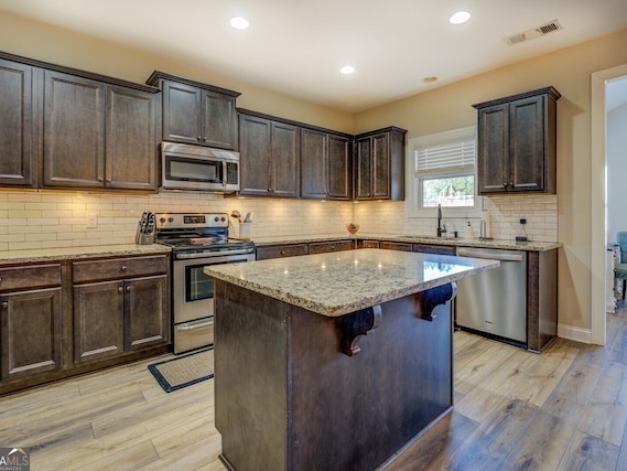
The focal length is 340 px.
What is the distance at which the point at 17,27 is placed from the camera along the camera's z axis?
2.85 meters

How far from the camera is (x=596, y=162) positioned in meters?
3.26

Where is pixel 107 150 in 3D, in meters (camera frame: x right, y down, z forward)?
(-1.80, -0.74, 3.00)

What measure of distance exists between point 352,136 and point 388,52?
66.4 inches

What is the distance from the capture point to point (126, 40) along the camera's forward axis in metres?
3.23

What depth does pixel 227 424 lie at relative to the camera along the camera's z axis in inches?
67.3

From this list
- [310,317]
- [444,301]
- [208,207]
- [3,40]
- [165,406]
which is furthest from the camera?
[208,207]

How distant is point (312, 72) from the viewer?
13.1 ft

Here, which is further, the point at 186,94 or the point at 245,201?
the point at 245,201

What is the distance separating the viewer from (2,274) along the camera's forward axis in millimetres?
2325

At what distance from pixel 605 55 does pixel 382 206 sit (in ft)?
9.49

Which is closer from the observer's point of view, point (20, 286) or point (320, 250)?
point (20, 286)

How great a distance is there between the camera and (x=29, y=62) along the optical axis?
2632 millimetres

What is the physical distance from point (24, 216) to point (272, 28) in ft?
8.75

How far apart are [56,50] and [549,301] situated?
5.11 meters

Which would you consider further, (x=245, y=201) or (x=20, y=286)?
(x=245, y=201)

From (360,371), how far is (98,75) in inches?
124

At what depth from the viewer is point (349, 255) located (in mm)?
2384

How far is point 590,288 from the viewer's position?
3340mm

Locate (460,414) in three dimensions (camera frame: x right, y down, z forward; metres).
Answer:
(0.92, 1.13, 2.17)

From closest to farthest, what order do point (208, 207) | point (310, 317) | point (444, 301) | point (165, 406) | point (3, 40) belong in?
point (310, 317)
point (444, 301)
point (165, 406)
point (3, 40)
point (208, 207)

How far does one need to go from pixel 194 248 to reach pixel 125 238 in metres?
0.81

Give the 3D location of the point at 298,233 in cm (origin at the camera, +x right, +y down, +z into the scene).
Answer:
(-22, -3, 496)
